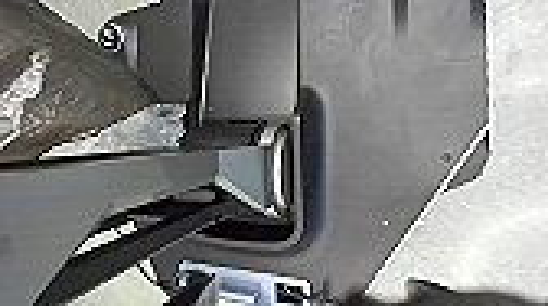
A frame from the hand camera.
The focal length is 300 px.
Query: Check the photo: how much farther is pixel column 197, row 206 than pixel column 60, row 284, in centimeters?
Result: I'd say 12.7 cm.
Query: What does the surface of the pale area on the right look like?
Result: mottled light grey
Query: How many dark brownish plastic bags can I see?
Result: one
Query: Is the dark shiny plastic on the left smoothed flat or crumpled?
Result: crumpled
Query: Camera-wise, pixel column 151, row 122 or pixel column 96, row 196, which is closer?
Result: Pixel column 96, row 196 sits closer.
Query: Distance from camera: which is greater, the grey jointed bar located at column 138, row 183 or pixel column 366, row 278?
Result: Pixel column 366, row 278 is the farther one.
